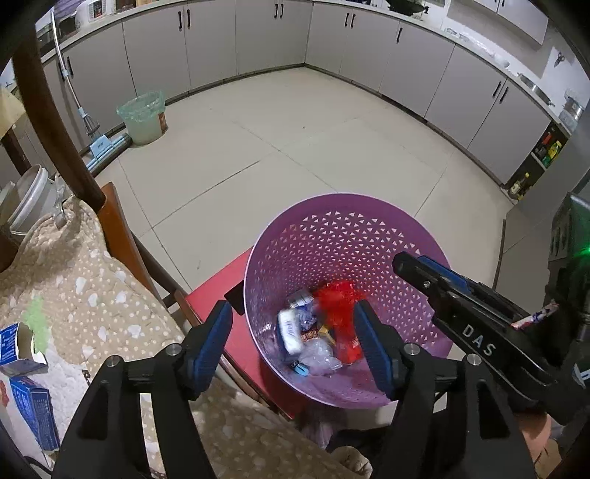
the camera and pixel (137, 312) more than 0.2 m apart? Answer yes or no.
no
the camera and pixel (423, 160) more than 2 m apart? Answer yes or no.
no
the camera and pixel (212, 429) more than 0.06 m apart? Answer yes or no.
yes
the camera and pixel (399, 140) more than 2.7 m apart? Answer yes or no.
no
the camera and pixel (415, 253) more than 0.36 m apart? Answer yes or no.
no
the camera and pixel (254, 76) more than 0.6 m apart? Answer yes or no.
yes
